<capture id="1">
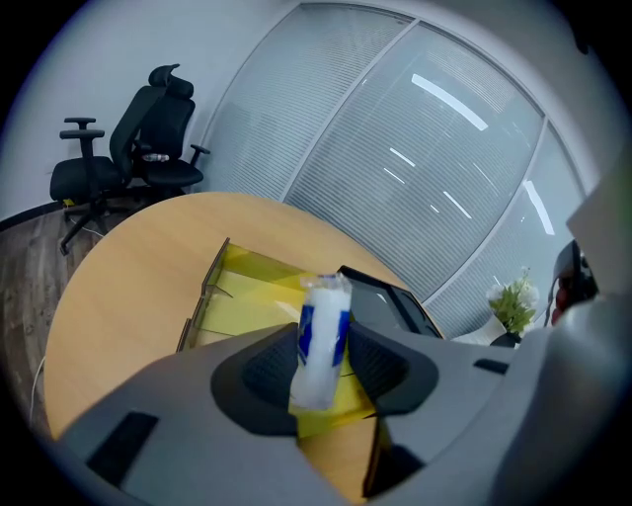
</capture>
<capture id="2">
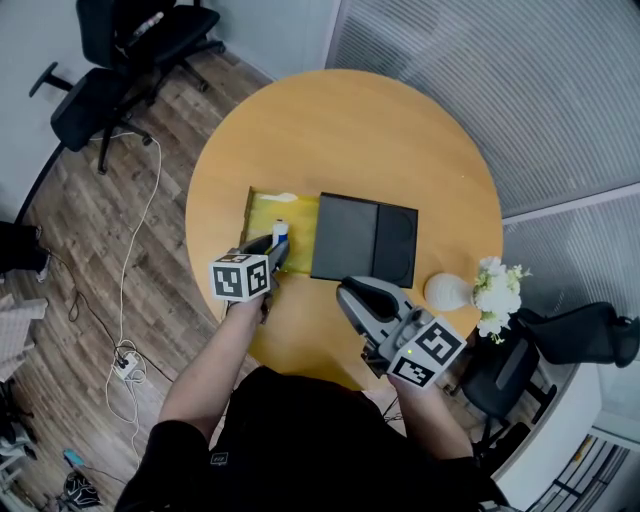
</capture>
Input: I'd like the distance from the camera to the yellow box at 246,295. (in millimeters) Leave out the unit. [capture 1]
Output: 187
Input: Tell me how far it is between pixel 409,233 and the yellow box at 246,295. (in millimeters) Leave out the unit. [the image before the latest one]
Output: 811
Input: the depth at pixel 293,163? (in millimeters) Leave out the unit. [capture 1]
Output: 814
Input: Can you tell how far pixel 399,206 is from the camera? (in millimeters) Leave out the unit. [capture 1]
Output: 704
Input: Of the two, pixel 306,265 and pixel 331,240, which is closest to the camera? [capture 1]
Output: pixel 306,265
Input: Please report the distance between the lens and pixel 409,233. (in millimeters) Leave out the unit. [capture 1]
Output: 723
